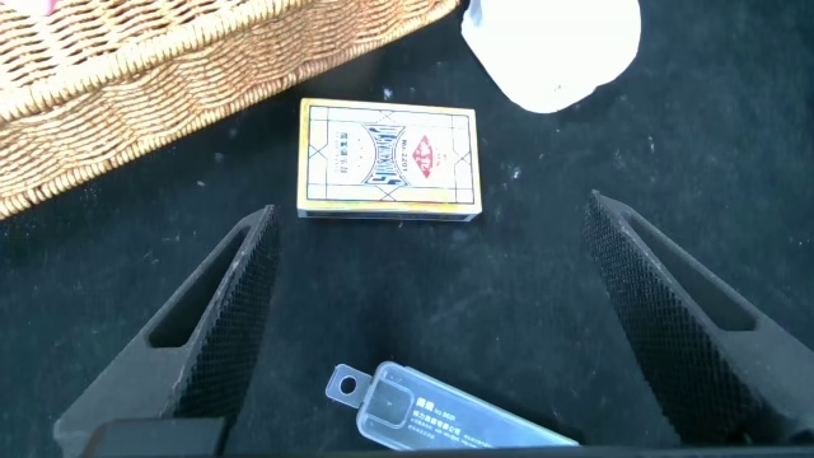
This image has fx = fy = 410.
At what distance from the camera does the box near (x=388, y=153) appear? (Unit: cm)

22 cm

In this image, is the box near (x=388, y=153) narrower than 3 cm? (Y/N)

N

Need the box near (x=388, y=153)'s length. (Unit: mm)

94 mm

